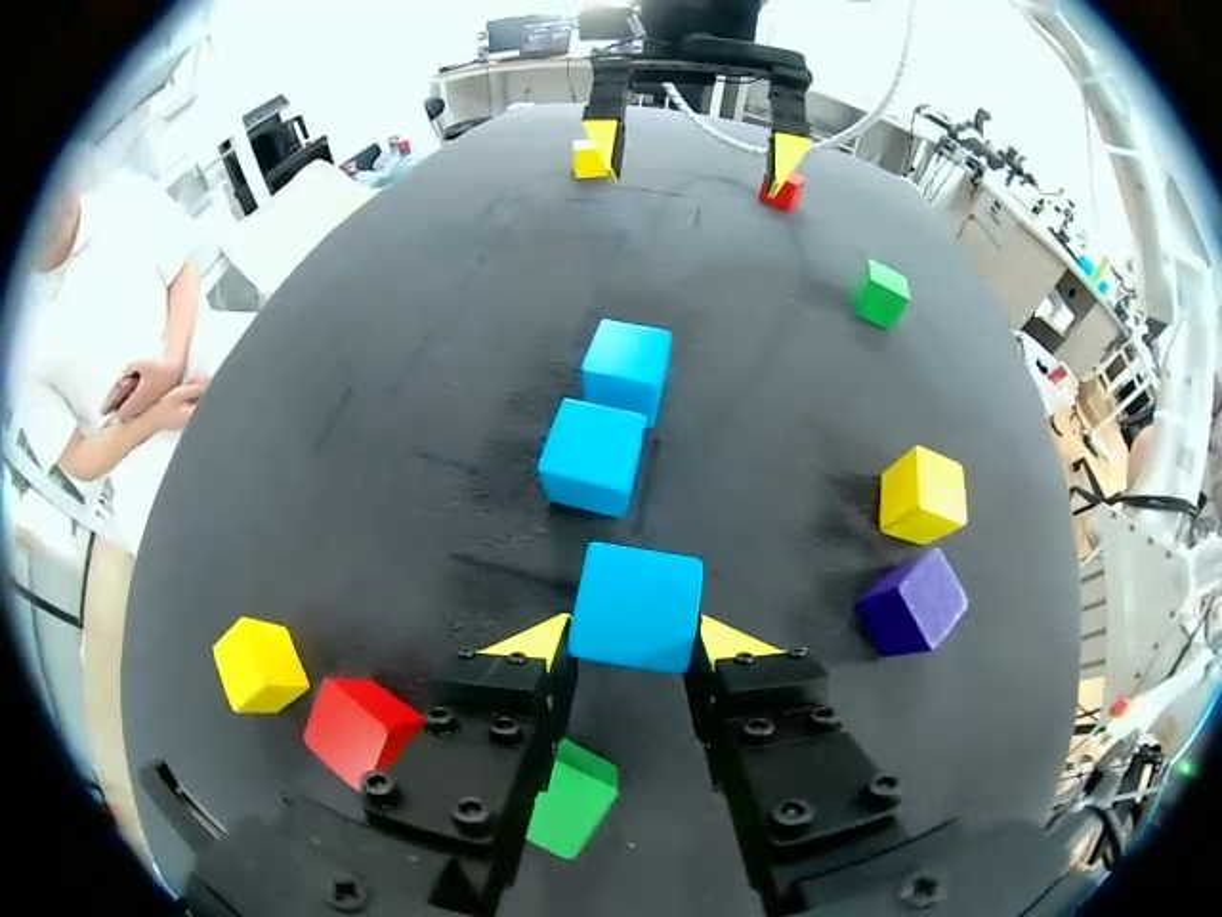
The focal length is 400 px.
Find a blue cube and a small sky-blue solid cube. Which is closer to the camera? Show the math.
Blue cube: at (638, 597), depth ~ 9.5 cm
Small sky-blue solid cube: at (592, 449), depth ~ 13.3 cm
Compare the depths: 9.5 < 13.3
Answer: blue cube
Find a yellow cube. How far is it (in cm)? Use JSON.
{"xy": [923, 507], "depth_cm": 12.8}
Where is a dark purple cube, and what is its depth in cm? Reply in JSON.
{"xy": [909, 610], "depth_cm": 11.0}
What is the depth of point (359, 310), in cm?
20.7
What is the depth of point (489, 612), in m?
0.14
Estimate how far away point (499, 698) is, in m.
0.07
